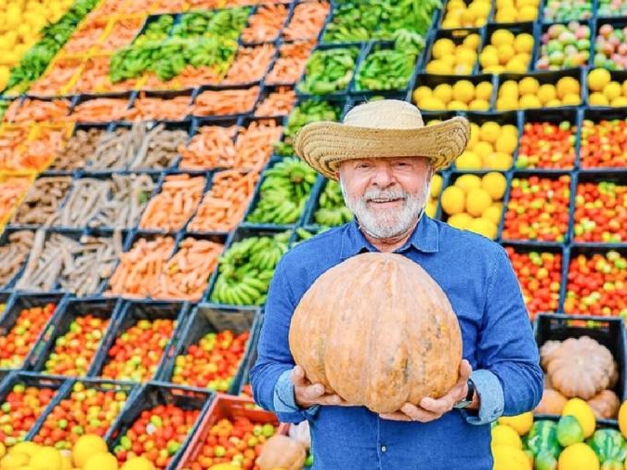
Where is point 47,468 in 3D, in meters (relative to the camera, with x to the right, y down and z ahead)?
(-1.30, 1.15, 3.29)

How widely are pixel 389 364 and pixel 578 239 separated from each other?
3367 millimetres

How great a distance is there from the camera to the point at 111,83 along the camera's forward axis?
730 cm

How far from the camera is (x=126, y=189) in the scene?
19.2ft

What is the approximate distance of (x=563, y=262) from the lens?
171 inches

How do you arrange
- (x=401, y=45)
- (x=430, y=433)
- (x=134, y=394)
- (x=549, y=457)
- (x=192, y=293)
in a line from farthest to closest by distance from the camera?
(x=401, y=45)
(x=192, y=293)
(x=134, y=394)
(x=549, y=457)
(x=430, y=433)

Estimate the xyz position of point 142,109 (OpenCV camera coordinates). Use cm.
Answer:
(-171, -126, 671)

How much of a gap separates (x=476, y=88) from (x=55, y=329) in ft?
12.9

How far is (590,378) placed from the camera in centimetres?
349

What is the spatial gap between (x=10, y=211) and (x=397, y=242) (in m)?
5.06

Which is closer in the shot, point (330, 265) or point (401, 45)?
point (330, 265)

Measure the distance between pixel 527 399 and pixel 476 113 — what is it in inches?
158

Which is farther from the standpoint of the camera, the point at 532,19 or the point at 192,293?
the point at 532,19

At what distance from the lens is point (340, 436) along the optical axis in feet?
6.18

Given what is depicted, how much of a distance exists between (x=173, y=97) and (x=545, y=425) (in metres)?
4.99

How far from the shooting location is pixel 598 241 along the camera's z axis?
448 centimetres

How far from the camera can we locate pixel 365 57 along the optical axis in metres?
6.41

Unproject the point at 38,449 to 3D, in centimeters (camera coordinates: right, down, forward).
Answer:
(-145, 113, 354)

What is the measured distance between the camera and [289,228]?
494cm

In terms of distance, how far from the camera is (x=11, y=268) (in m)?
5.51

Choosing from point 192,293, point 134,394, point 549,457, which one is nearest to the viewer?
point 549,457

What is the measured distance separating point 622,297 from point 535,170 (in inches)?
47.2

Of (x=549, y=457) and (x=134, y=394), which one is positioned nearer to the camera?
(x=549, y=457)
